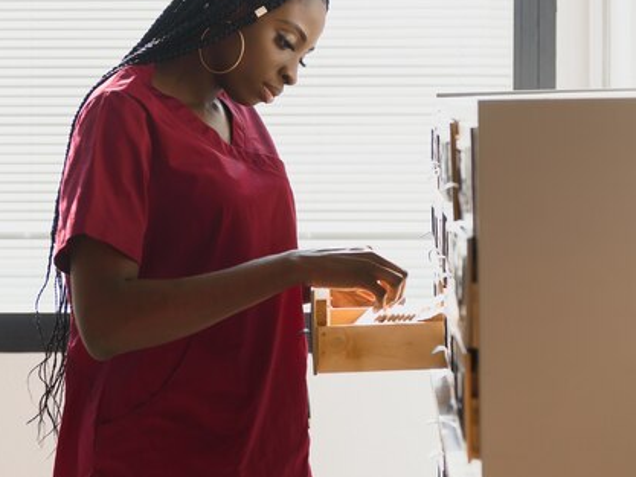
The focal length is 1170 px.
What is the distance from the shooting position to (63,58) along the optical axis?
224 cm

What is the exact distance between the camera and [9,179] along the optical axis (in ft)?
7.43

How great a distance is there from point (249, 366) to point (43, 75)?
44.6 inches

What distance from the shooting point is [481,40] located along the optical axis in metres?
2.24

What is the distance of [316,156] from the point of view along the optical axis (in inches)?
88.6

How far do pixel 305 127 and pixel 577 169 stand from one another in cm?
132

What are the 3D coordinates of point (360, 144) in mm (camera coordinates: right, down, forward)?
(82, -182, 2247)

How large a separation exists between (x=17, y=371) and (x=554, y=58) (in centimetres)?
118

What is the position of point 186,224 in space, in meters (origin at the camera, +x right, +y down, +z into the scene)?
(-0.14, -0.01, 1.25)

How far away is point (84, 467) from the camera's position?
1.29 metres

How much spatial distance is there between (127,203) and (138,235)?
0.11 ft

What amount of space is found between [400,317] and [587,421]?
0.40m

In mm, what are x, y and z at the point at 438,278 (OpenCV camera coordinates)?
(157, 52, 1523)

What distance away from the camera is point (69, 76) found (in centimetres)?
224

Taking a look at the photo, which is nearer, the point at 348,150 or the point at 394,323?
the point at 394,323

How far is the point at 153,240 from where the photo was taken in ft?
4.12

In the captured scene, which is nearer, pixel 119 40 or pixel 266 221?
pixel 266 221

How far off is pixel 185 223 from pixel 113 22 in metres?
1.09

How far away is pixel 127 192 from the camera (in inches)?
46.8

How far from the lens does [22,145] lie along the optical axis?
2257 millimetres

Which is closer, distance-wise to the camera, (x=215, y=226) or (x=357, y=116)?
(x=215, y=226)
